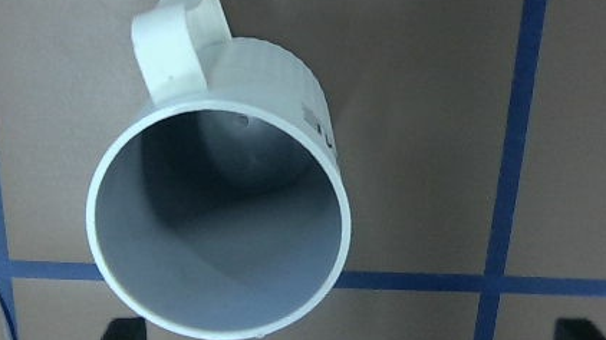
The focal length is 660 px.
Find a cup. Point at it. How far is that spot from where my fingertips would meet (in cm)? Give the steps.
Where the fingertips would meet: at (345, 333), depth ~ 16.0 cm
Cup: at (211, 247), depth ~ 24.3 cm
Ahead = object depth - fingertip depth = 24.3 - 16.0 = 8.3 cm
Right of the fingertips ~ -4.3 cm
Down from the fingertips ~ -0.2 cm
Total distance = sqrt(ahead**2 + right**2 + down**2) = sqrt(8.3**2 + (-4.3)**2 + (-0.2)**2) = 9.3 cm
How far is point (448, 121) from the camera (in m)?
0.272
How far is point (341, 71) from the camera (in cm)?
26.5
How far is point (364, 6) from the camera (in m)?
0.255
